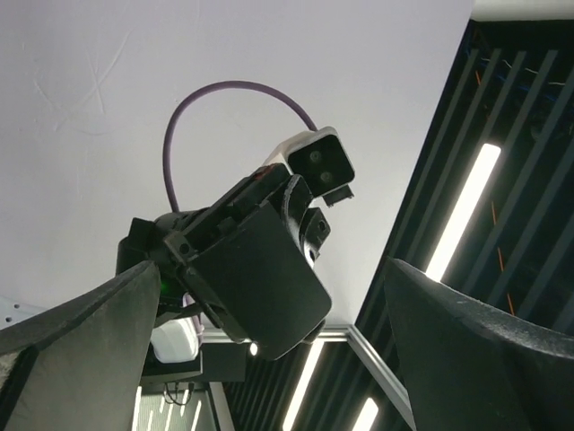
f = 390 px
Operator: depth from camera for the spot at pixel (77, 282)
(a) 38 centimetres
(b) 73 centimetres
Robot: b
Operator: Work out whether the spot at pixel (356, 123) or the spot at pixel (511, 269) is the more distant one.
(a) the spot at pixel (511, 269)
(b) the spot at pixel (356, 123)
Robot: a
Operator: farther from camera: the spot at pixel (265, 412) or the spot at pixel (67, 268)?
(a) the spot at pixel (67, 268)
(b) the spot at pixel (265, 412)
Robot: b
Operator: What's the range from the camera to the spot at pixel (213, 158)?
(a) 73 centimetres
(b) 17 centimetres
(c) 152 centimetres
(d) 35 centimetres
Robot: a
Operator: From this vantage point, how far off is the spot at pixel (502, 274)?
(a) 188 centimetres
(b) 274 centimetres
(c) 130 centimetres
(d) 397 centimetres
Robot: a
